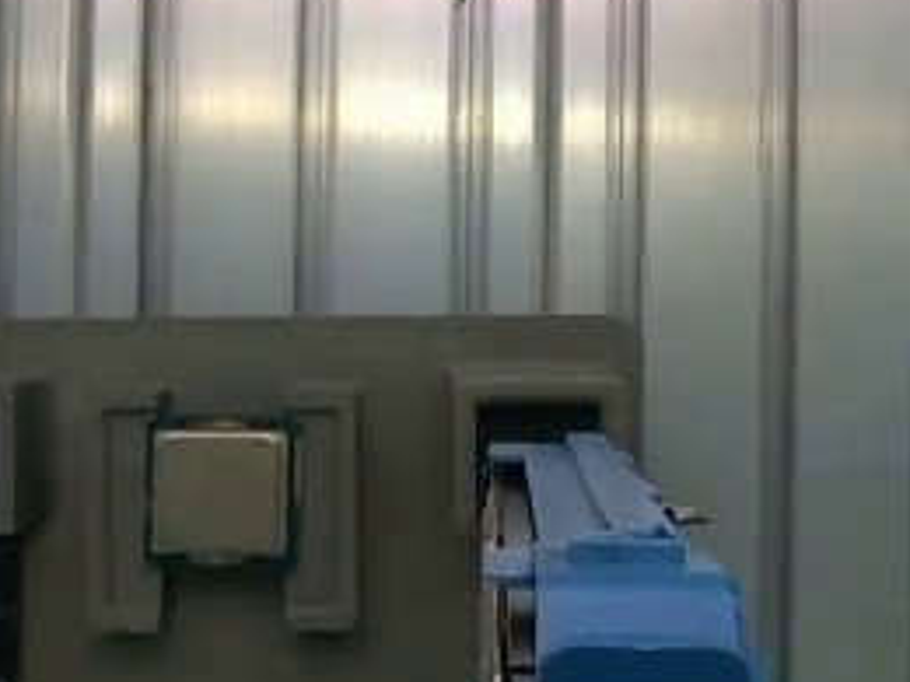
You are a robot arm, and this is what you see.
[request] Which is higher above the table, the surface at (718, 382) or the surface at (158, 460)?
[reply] The surface at (158, 460).
